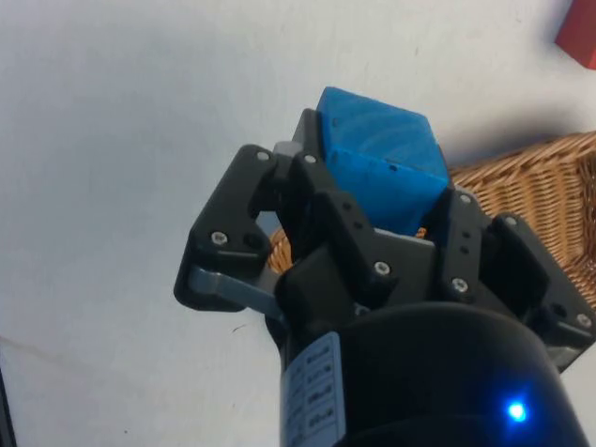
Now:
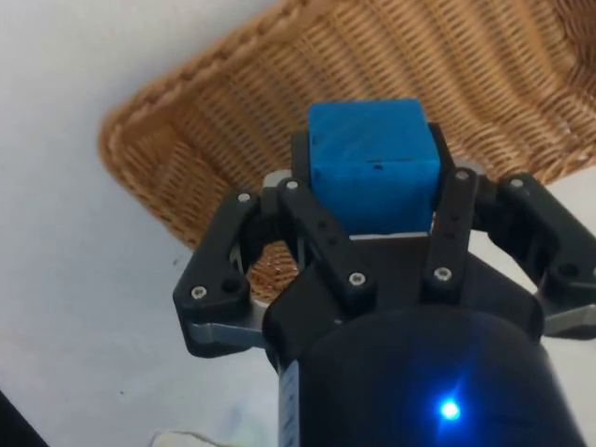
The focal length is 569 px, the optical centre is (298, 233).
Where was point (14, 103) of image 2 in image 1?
[177, 189]
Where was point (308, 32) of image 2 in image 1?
hidden
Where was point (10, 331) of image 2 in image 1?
[55, 362]
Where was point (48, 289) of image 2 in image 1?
[113, 333]
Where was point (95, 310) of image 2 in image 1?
[144, 356]
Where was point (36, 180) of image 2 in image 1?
[159, 247]
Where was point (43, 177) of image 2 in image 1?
[167, 245]
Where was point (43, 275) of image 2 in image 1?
[116, 321]
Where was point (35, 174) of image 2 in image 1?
[161, 242]
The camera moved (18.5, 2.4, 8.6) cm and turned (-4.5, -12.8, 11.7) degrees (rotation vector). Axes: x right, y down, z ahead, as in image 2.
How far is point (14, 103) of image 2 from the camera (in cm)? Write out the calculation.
Match in image 1: (177, 189)
Lens distortion: small
Without the rotation = (177, 189) rotated by (4.5, 12.8, -11.7) degrees = (294, 158)
Parallax in x = 294 − 14 = 280 px
Pixels from centre = 294 − 298 = -4 px
Depth = (focal length × move right − pixels from centre × move ahead) ÷ parallax = (569 × 18.5 − (-4) × 8.6) ÷ 280 = (10526.5 − (-34.4)) ÷ 280 = 10560.9 ÷ 280 = 37.7 cm
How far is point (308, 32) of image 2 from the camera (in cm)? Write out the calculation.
Match in image 1: hidden, so can't triangulate
Estimated depth ≈ 34.4 cm
